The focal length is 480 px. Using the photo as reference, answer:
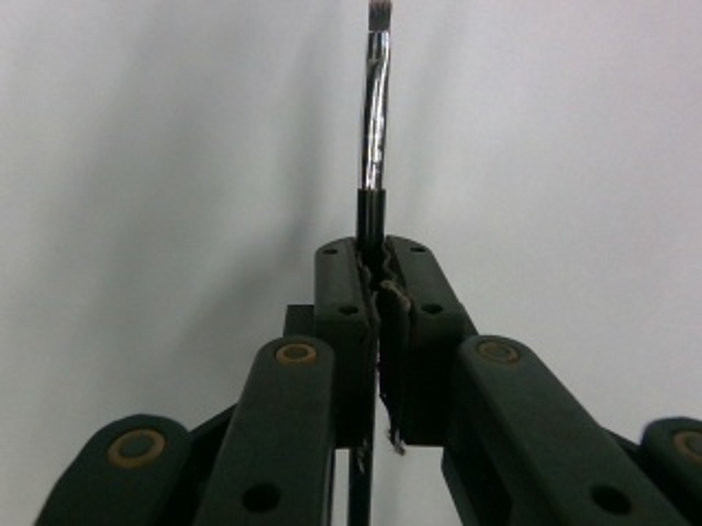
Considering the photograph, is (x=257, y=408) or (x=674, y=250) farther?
(x=674, y=250)

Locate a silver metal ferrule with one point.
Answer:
[371, 132]

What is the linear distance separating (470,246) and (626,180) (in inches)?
1.81

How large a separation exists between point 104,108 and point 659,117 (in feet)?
0.496

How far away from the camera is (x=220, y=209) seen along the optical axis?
0.433 feet

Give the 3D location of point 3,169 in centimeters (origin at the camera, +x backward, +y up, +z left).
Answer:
(-12.8, 2.6, 9.8)

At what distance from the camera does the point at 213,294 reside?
136 millimetres

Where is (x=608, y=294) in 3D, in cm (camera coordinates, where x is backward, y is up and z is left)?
(-14.0, -0.9, -7.3)

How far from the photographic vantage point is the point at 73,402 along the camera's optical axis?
13.9 centimetres

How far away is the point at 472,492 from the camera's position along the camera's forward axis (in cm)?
6.8

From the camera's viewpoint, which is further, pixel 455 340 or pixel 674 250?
pixel 674 250

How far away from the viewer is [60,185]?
13.0 cm

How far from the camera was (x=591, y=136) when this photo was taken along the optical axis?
0.435ft

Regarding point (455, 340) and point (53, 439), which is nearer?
point (455, 340)

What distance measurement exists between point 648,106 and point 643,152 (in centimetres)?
1.2

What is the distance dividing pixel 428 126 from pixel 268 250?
0.184 feet

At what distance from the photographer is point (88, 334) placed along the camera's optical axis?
0.136 m

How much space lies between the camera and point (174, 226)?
132 mm
